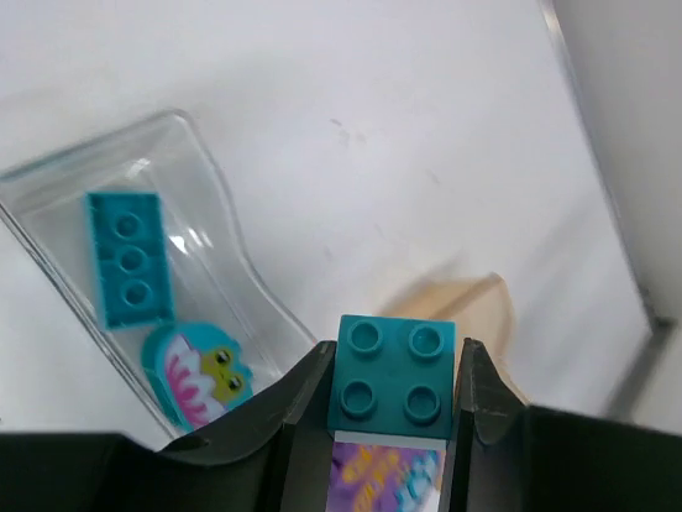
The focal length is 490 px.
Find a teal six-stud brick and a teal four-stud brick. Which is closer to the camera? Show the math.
Teal six-stud brick: at (124, 256), depth ≈ 22.6 cm
Teal four-stud brick: at (394, 372), depth ≈ 13.4 cm
Depths: 13.4 < 22.6
Answer: teal four-stud brick
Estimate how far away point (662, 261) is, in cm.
63.4
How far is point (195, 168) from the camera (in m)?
0.268
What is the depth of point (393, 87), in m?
0.357
